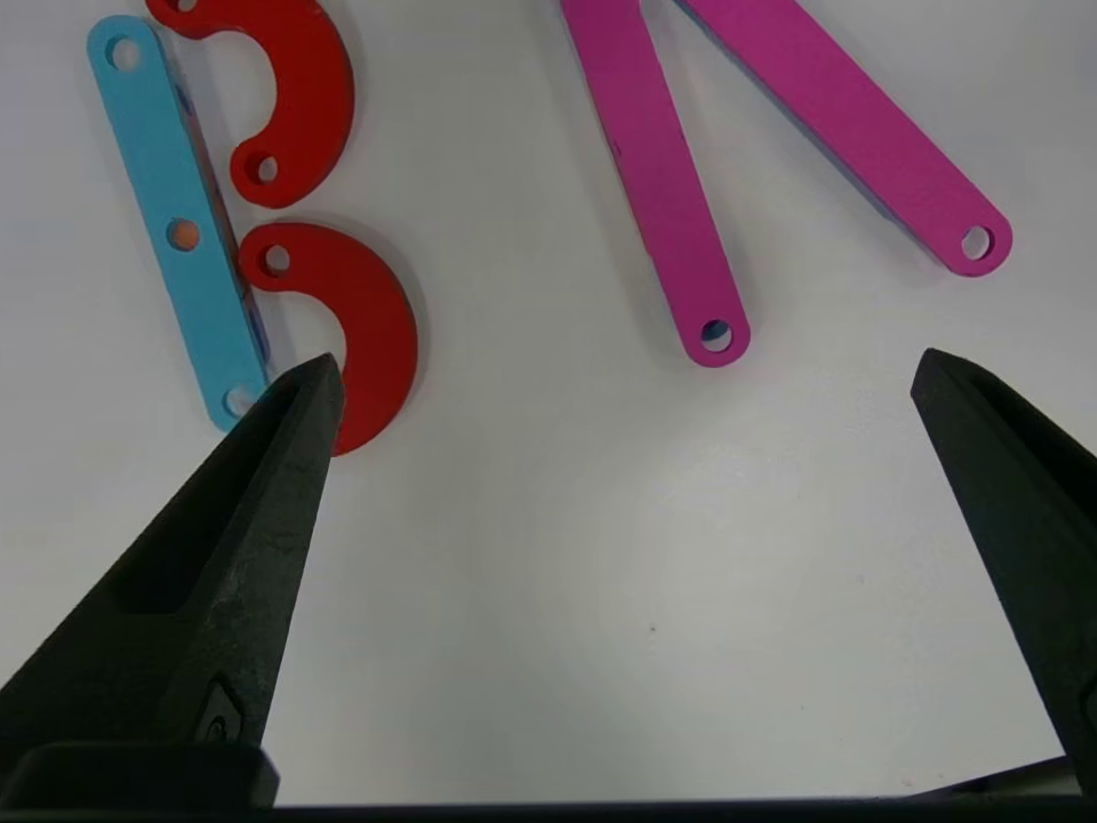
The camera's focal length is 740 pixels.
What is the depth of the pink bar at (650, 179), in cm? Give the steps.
True size ≈ 2.0 cm
Endpoints: (625, 188), (694, 165)
Size in pixels = √((694 − 625)² + (188 − 165)²) = 73 px
Depth = focal length × true size ÷ size in pixels = 740 × 2.0 ÷ 73 = 20.3 cm
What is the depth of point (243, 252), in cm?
21.5
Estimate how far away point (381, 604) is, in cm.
24.2
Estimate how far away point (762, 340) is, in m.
0.224
